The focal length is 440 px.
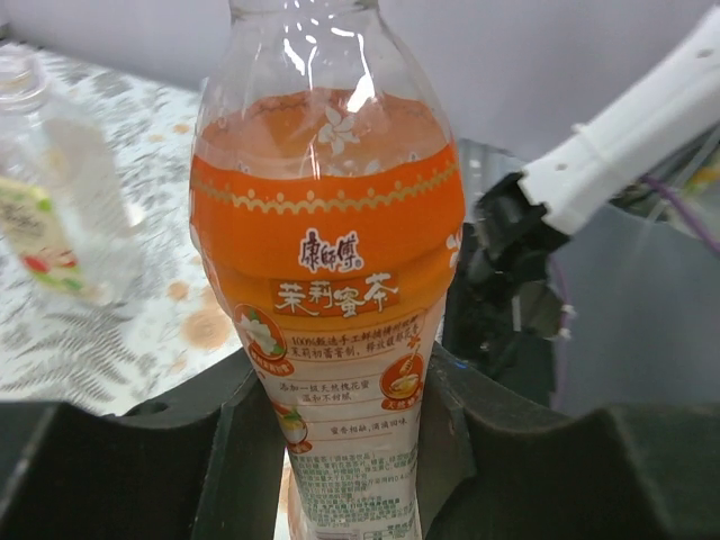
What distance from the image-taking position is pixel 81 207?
0.329 meters

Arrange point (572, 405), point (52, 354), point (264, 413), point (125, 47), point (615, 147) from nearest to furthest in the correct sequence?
point (264, 413)
point (615, 147)
point (52, 354)
point (572, 405)
point (125, 47)

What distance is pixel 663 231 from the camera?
671 mm

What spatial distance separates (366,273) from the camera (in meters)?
0.071

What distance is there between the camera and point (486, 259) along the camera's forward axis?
1.516ft

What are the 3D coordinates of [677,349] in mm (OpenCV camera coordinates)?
(401, 92, 535)

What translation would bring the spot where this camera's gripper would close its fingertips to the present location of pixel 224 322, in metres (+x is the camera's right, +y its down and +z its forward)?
(-0.126, 0.030, 0.294)

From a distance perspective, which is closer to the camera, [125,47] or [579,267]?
[579,267]

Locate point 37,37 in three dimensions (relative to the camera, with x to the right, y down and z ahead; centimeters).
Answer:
(-50.5, -38.1, 70.3)

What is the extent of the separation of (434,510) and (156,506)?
5.3cm

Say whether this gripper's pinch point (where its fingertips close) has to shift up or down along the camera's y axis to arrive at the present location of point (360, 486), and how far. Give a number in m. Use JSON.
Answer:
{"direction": "down", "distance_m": 0.036}

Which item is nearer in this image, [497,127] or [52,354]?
[52,354]

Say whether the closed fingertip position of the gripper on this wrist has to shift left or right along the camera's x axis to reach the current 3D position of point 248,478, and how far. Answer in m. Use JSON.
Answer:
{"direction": "left", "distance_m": 0.019}

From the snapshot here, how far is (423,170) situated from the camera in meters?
0.071

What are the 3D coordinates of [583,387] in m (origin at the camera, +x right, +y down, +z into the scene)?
(0.253, 0.124, 0.477)

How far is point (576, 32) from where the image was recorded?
56.7 centimetres

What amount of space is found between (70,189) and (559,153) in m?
0.397

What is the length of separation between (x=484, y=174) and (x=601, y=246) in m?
0.196

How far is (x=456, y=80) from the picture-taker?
63.7cm

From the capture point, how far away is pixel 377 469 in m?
0.108

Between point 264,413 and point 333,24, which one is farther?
point 264,413

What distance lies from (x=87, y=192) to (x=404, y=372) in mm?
329

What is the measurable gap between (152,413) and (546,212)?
0.388 m

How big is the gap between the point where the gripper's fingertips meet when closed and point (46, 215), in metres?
0.282

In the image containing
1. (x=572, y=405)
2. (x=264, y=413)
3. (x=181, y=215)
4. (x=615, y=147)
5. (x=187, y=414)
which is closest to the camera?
(x=187, y=414)

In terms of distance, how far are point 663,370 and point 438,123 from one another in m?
0.576

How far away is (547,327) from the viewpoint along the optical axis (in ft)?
1.675
